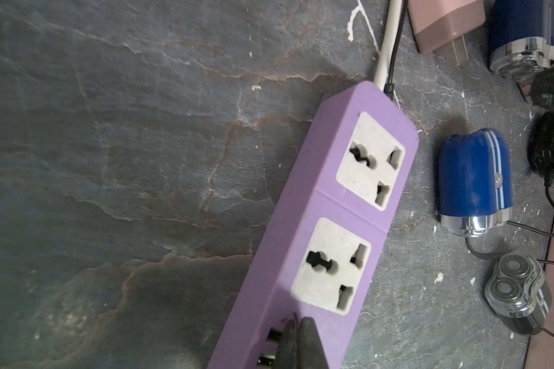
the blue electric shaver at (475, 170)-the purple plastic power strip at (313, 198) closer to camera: The purple plastic power strip.
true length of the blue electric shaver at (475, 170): 2.7 inches.
